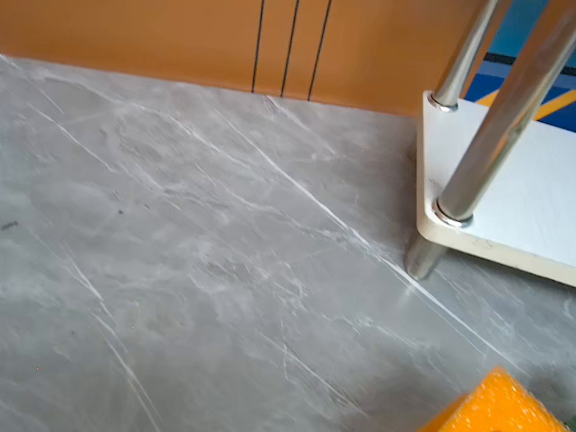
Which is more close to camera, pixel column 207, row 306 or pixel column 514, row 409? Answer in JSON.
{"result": "pixel column 514, row 409"}
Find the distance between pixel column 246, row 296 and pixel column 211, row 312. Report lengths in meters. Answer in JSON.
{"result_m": 0.028}
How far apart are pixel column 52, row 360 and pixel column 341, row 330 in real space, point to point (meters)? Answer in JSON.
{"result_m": 0.188}
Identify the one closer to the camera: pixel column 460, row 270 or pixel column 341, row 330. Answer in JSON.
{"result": "pixel column 341, row 330"}
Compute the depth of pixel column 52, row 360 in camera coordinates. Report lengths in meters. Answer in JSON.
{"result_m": 0.244}
